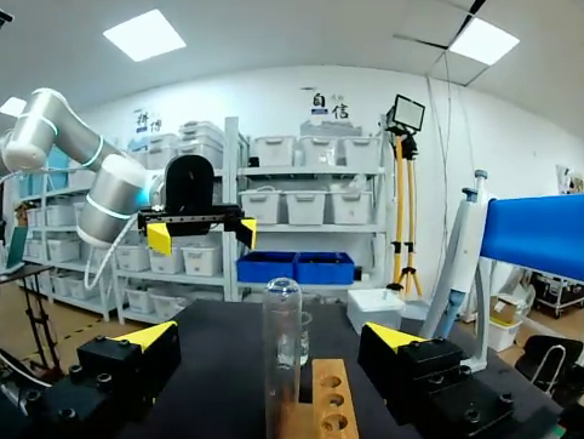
The picture puts the tube at (281,354) at a depth of 0.12 metres.
The picture puts the point at (316,352) at a depth of 0.42 metres.
The picture puts the point at (121,283) at a depth of 2.06 metres.
The picture puts the point at (439,199) at a depth of 2.28 metres.
The picture puts the point at (452,154) at a depth of 2.29 metres.
The picture puts the point at (480,152) at a depth of 2.28 metres.
The distance from the camera to the point at (146,126) is 2.46 metres.
Relative to the camera, the point at (172,57) sits at a depth of 2.00 metres.
